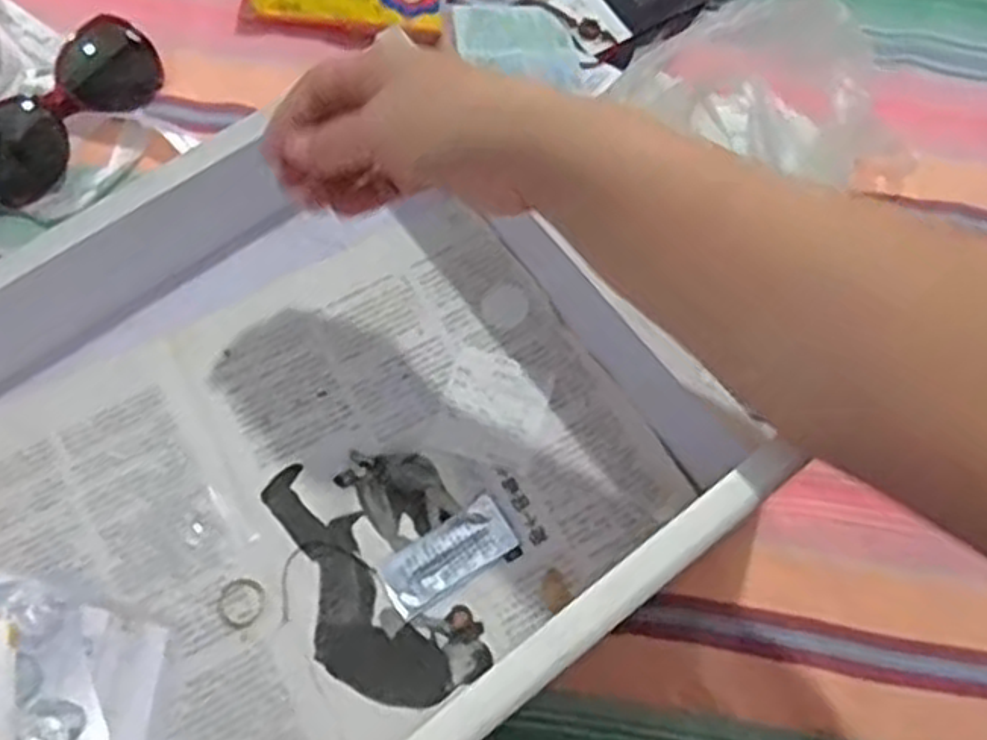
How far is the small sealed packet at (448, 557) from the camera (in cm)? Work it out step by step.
Edges: (388, 597), (507, 517)
Physical span ≈ 7.2 cm
Apparent span = √((507 − 388)² + (597 − 517)²) = 143 px
Focal length ≈ 960 px
Distance from the camera = focal length × physical span ÷ apparent span = 960 × 7.2 ÷ 143 = 48.3 cm
